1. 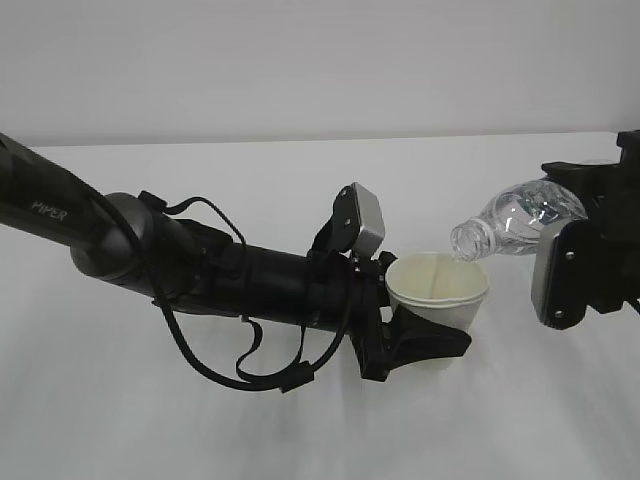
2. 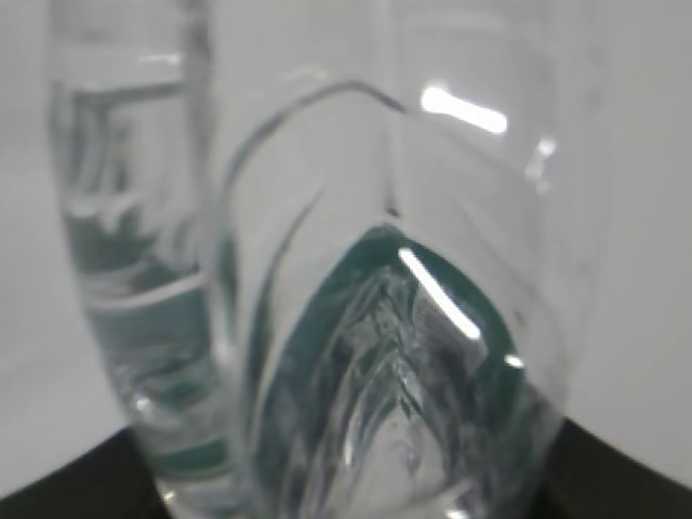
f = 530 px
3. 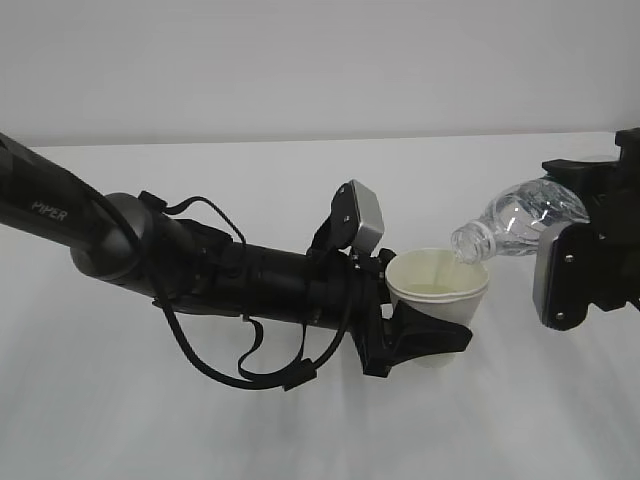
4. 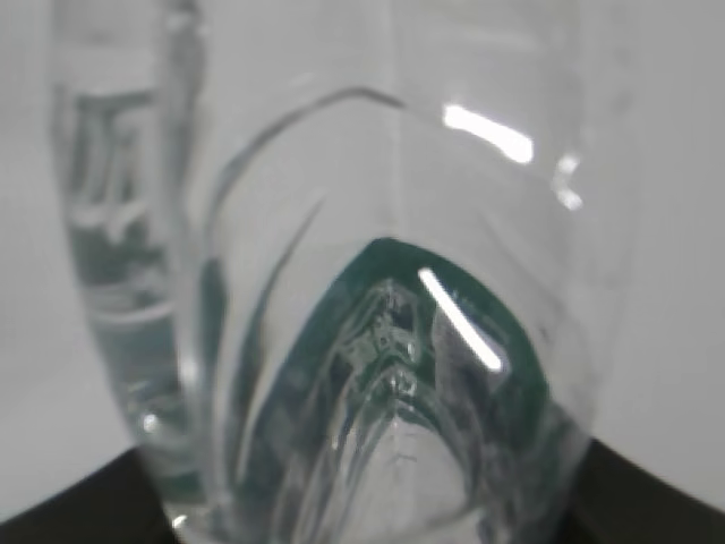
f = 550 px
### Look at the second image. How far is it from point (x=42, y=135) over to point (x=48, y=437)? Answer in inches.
~5.7 in

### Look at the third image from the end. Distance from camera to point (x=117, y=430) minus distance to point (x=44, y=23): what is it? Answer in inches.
~2.4 in

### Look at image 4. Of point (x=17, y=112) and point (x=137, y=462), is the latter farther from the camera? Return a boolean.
false

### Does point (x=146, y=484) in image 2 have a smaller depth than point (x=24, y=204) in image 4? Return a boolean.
true

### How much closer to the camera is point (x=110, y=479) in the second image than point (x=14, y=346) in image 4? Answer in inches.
7.1 in

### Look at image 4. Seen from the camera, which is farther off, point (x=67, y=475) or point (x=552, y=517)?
point (x=67, y=475)

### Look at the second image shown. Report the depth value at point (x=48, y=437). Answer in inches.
~10.3 in

